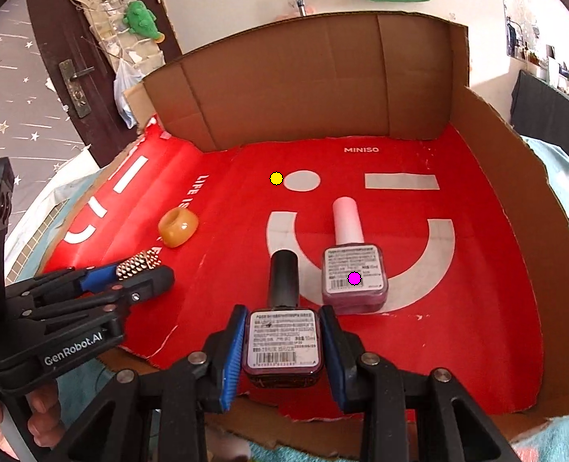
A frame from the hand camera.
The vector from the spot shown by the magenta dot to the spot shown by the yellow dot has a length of 13.8cm.
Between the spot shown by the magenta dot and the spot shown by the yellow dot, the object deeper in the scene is the spot shown by the yellow dot.
